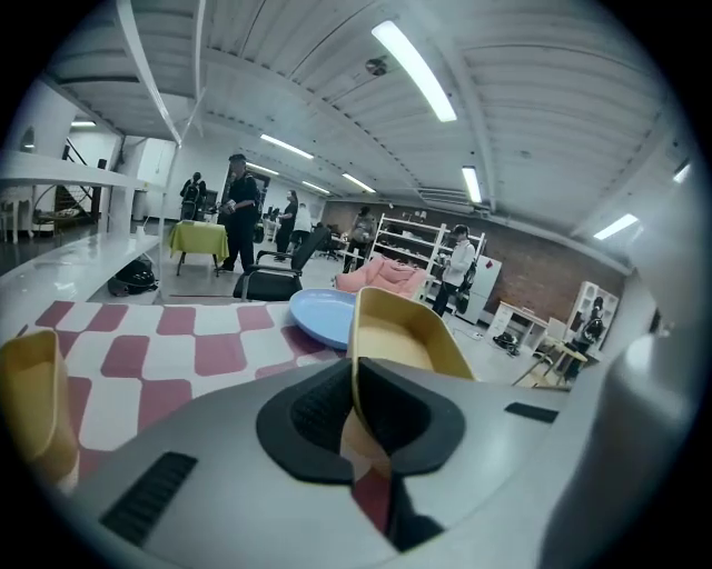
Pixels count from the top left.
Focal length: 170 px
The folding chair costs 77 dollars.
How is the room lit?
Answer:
It is lit by long, bright tube-style lights on the ceiling.
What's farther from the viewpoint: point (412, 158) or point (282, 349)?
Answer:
Point (412, 158), by depth.
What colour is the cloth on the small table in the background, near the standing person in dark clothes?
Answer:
Yellow-green
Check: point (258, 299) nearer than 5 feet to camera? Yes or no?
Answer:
Yes.
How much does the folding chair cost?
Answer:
The folding chair costs 77 dollars.
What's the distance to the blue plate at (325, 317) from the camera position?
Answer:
I'd say 1.3 feet.
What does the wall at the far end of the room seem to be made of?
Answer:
The far wall seems to be made of brick.
